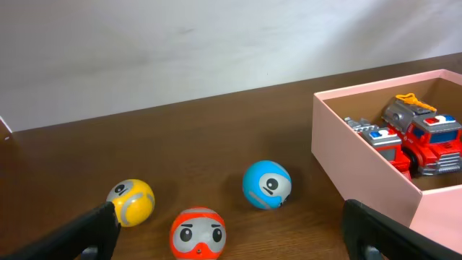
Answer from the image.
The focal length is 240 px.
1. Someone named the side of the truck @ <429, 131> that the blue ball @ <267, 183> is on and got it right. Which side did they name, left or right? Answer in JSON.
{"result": "left"}
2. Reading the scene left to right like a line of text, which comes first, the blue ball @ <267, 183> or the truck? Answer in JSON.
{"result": "the blue ball"}
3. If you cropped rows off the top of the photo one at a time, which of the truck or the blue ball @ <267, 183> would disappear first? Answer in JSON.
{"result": "the truck"}
